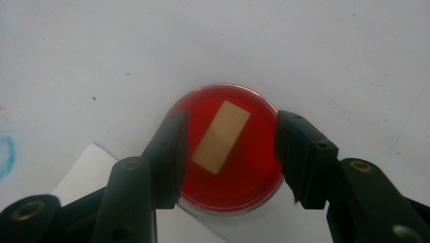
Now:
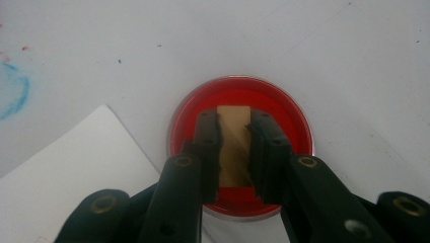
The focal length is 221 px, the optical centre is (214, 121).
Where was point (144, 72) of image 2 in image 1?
[120, 103]
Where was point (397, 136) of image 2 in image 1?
[354, 103]
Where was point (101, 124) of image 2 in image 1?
[94, 161]
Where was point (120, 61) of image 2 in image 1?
[94, 98]
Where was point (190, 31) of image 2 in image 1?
[152, 54]
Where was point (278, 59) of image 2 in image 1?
[238, 60]
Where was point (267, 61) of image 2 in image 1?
[229, 64]
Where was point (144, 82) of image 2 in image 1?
[123, 112]
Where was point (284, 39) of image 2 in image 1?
[239, 40]
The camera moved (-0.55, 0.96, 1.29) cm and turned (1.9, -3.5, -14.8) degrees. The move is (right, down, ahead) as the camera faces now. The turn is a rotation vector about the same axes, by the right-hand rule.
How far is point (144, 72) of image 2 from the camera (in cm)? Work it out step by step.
In image 1: (120, 103)
Lens distortion: small
With the camera's turn undone = (120, 103) rotated by (-1.9, 3.5, 14.8) degrees = (142, 90)
Parallax in y = 90 - 72 = 18 px
Pixels from centre = 90 - 121 = -31 px
Depth = (focal length * move down - pixels from centre * move ahead) / parallax = (221 * 0.96 - (-31) * 1.29) / 18 = (212.16 - (-39.99)) / 18 = 252.15 / 18 = 14.0 cm
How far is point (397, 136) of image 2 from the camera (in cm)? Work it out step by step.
In image 1: (354, 103)
Lens distortion: small
With the camera's turn undone = (354, 103) rotated by (-1.9, 3.5, 14.8) degrees = (373, 149)
Parallax in x = 373 - 397 = -24 px
Pixels from centre = 373 - 214 = 159 px
Depth = (focal length * move right - pixels from centre * move ahead) / parallax = (221 * (-0.55) - 159 * 1.29) / (-24) = (-121.55 - 205.11) / (-24) = -326.66 / (-24) = 13.6 cm
